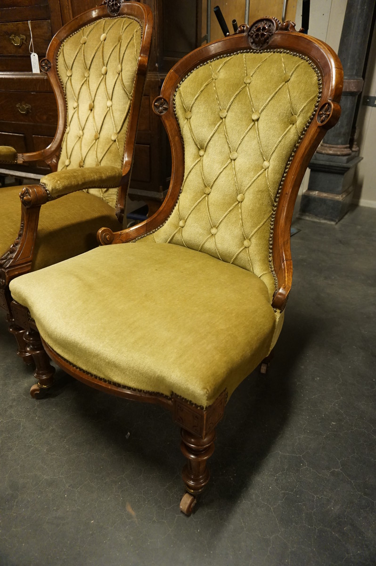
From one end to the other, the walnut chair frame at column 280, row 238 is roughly 105.0 cm.
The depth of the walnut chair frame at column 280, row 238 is 108.7 cm.
